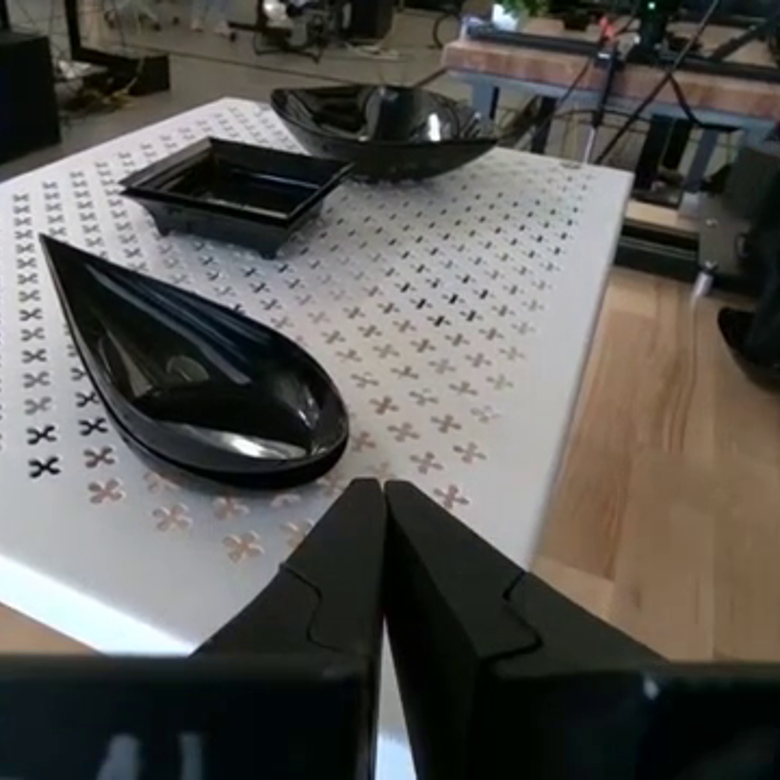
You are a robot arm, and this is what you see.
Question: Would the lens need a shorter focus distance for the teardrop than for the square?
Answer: yes

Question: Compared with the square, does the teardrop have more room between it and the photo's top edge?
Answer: yes

